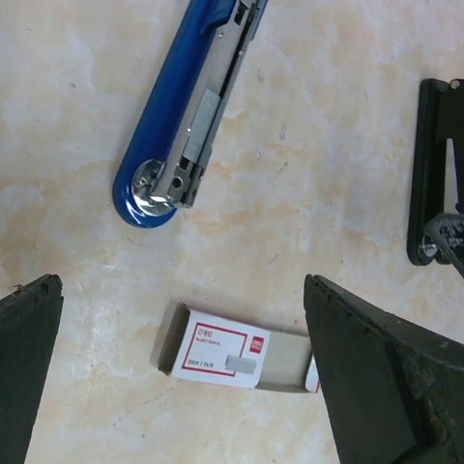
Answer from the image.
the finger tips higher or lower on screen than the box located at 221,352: Higher.
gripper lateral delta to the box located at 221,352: 0.023 metres right.
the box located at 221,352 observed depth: 0.242 metres.
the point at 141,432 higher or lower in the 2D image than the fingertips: Lower.
